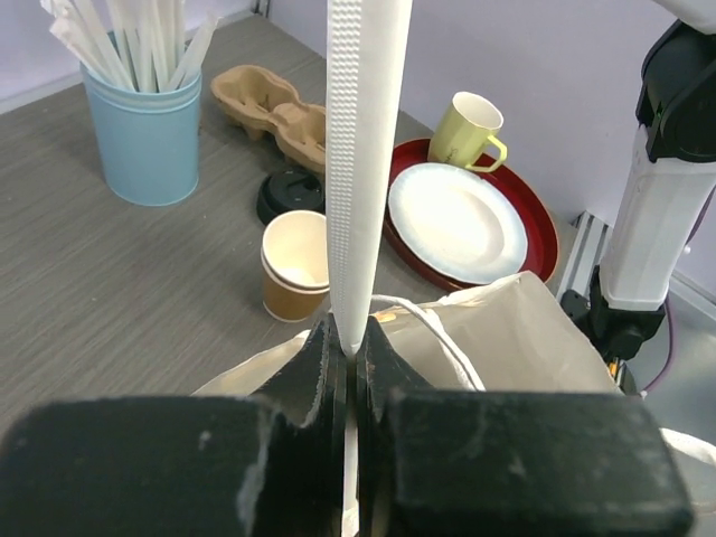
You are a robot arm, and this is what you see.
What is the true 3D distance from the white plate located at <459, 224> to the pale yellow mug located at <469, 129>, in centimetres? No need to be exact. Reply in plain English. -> Around 14 cm, point to point.
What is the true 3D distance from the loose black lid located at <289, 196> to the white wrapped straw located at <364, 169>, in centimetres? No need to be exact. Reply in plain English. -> Around 47 cm, point to point.
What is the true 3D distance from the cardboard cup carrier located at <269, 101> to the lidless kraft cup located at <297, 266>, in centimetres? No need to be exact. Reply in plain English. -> Around 34 cm, point to point.
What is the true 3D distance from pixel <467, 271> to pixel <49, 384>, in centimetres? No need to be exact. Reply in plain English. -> Around 46 cm, point to point.
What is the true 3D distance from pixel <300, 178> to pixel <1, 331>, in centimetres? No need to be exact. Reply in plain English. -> Around 34 cm, point to point.
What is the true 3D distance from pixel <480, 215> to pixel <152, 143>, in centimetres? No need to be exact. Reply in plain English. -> Around 44 cm, point to point.
